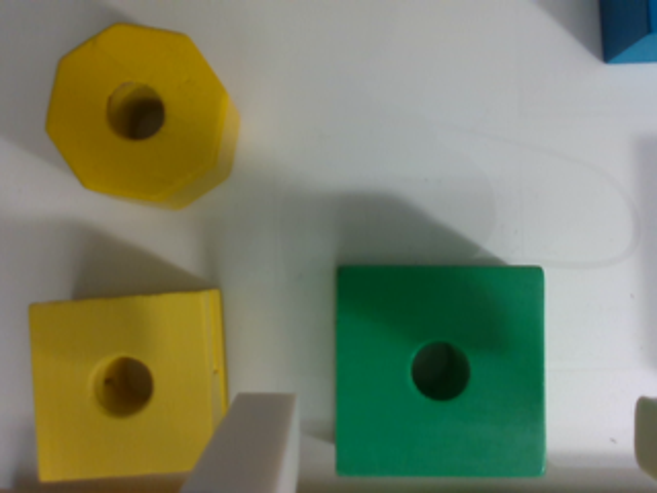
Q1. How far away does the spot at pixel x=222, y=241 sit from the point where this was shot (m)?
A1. 0.210 m.

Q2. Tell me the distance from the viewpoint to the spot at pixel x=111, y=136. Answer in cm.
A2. 18.0 cm.

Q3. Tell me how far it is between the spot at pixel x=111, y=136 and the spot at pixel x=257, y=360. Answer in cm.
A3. 8.4 cm.

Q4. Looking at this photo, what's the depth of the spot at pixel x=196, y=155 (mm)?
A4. 182 mm.

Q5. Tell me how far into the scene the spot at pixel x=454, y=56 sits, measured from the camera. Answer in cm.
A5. 21.3 cm.

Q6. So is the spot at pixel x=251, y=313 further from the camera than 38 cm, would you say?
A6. No.

